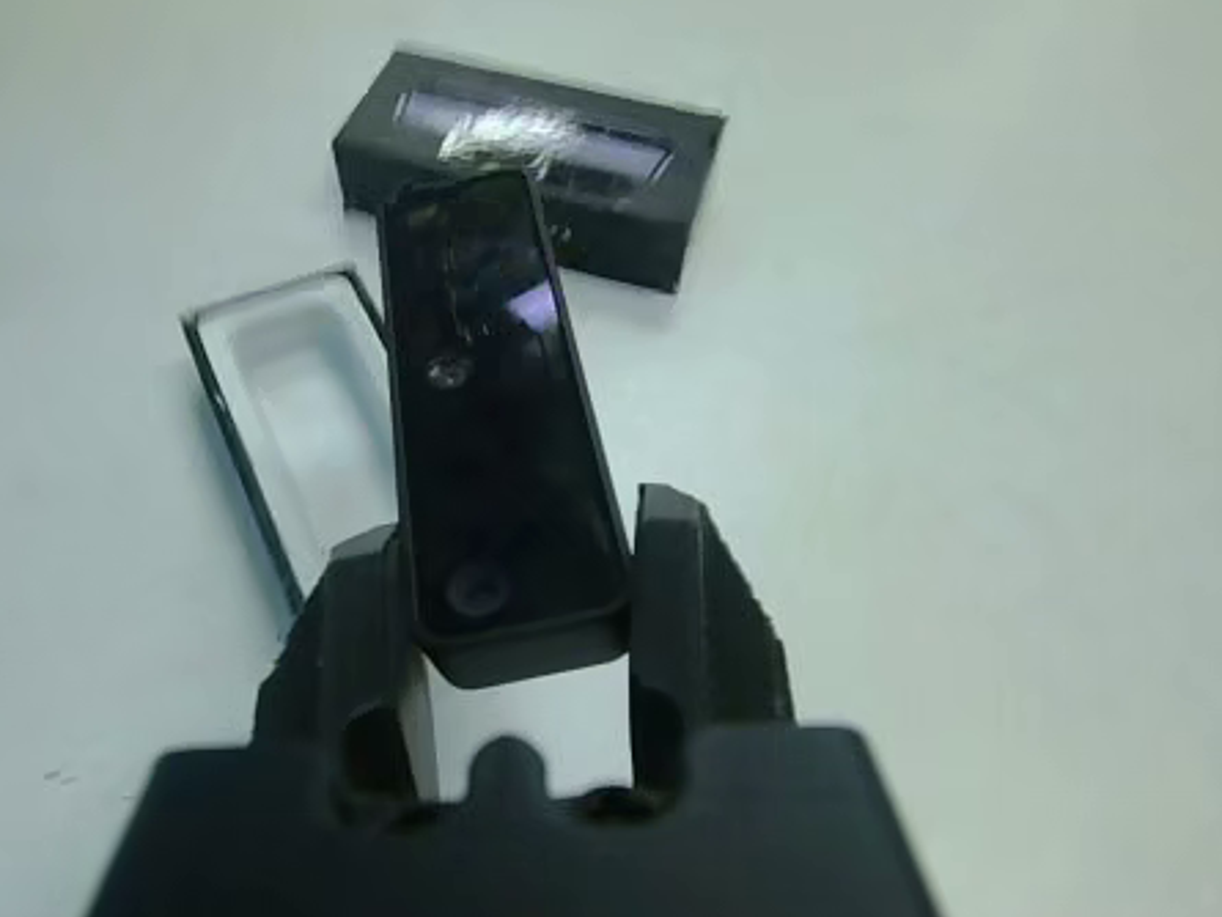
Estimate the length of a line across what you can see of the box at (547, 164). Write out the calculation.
True span ≈ 11.0 cm
Edge pixels: (353, 113), (698, 205)
Span in pixels = √((698 − 353)² + (205 − 113)²) = 357 px
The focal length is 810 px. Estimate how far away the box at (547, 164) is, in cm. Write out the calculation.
Distance from the camera = focal length × true span / span in pixels = 810 × 11.0 / 357 = 25.0 cm
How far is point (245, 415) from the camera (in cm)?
19.9
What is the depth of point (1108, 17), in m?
0.34
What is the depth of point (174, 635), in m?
0.19
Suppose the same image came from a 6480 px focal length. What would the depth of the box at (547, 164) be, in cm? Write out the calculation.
Distance from the camera = focal length × true span / span in pixels = 6480 × 11.0 / 357 = 199.7 cm
